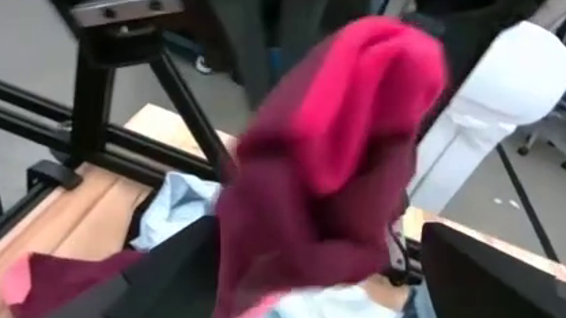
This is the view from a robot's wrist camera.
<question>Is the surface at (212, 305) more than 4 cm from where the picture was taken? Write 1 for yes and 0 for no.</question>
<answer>1</answer>
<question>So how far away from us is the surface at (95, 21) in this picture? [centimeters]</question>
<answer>The camera is 18.7 cm from the surface at (95, 21).</answer>
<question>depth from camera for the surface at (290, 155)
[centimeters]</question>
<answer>Somewhere near 9.1 cm.</answer>
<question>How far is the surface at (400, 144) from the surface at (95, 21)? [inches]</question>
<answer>That's roughly 5.9 in.</answer>
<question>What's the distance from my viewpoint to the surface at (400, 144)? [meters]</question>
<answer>0.093 m, roughly.</answer>
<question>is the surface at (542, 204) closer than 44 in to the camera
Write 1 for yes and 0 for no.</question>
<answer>0</answer>
